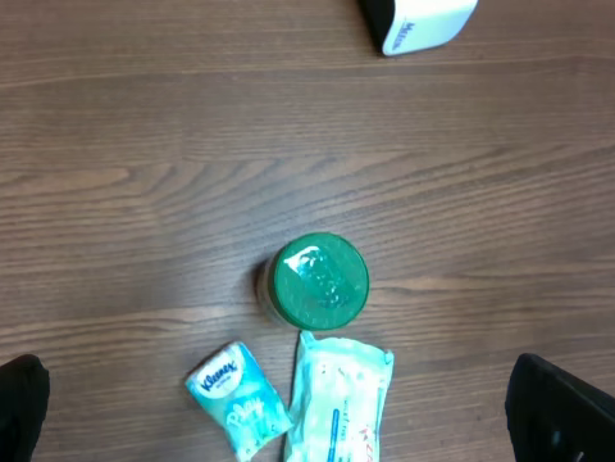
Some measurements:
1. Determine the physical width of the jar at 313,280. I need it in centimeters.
I'd estimate 6.6cm.
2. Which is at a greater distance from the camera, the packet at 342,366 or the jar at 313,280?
That would be the packet.
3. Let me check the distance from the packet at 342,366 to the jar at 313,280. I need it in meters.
About 0.096m apart.
